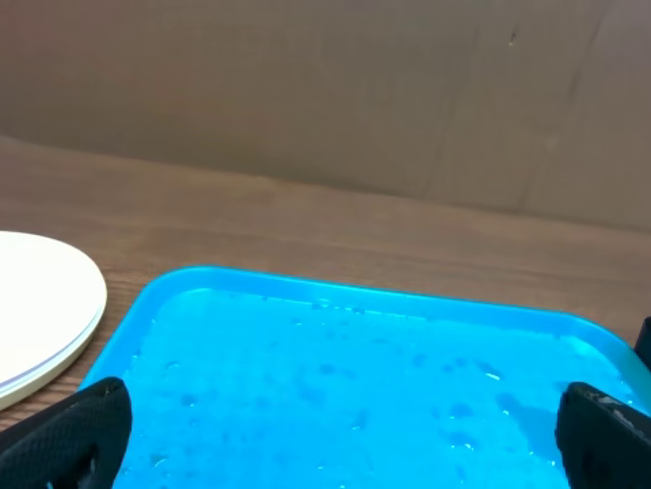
How much distance separates the camera from the surface at (296, 390) in cm? Leave out the unit.
Answer: 29.6
What's the straight distance from the surface at (640, 344) over to the surface at (304, 352) in cm? Leave out the unit.
Answer: 28.1
Which has the lower depth value, the surface at (640, 344) or the surface at (536, 251)?
Answer: surface at (640, 344)
What's the camera depth reading for the surface at (213, 277) in cm? Leave out the unit.
Answer: 37.7
From where this photo was taken, how far away is the surface at (185, 398) in cm? Leave out the unit.
Answer: 27.8
